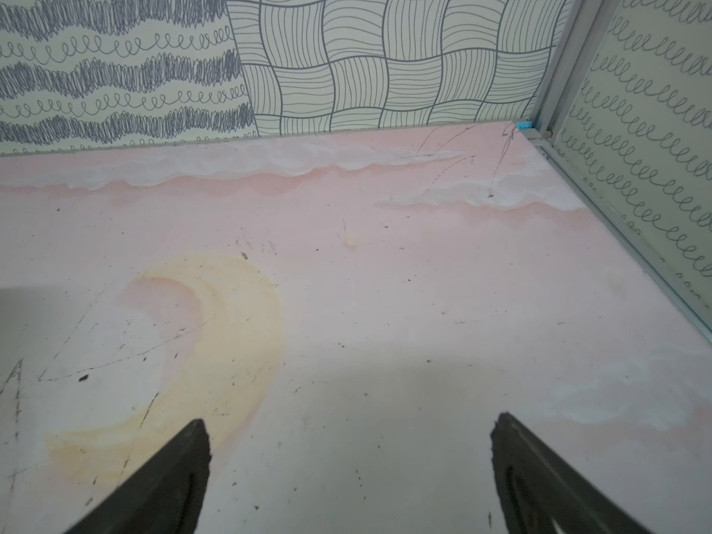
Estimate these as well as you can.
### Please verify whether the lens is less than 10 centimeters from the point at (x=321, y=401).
Nope

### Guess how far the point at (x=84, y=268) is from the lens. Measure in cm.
24.1

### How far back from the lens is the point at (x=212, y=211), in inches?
11.2

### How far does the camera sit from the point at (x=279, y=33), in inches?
12.9

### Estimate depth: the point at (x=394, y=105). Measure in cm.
39.7

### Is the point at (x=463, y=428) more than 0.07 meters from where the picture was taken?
Yep

